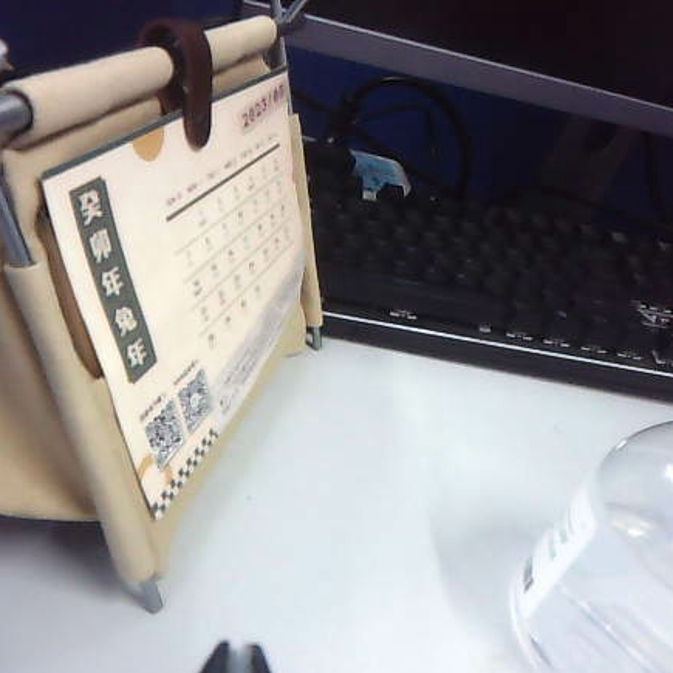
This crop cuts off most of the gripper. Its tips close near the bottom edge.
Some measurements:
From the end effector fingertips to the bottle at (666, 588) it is 6.8 in.
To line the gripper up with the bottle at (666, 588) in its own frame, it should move 4.7 in right and 3.3 in down.
